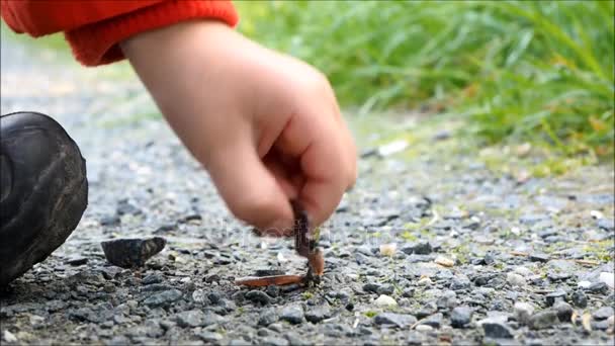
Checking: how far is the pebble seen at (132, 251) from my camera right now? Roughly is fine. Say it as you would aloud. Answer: fifty-five centimetres
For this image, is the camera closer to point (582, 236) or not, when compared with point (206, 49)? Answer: nope
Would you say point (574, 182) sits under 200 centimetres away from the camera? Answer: yep
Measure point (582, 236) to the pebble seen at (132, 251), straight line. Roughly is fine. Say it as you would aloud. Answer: twenty-one centimetres
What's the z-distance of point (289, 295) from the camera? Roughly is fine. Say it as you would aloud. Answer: fifty centimetres
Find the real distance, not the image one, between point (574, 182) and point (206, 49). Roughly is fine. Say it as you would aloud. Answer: thirty-six centimetres
